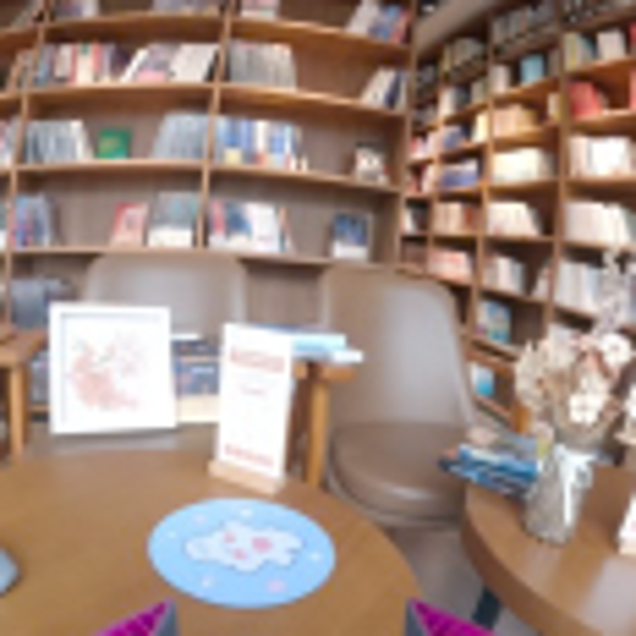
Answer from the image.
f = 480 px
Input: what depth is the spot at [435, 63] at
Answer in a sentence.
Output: The distance from the camera to the spot at [435, 63] comes out to 3.94 metres.
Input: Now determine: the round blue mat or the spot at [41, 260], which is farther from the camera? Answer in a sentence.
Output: Looking at the round blue mat and the spot at [41, 260], the one further back is the spot at [41, 260].
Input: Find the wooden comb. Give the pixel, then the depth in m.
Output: I don't see any wooden comb in this image.
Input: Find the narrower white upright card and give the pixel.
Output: [254, 402]
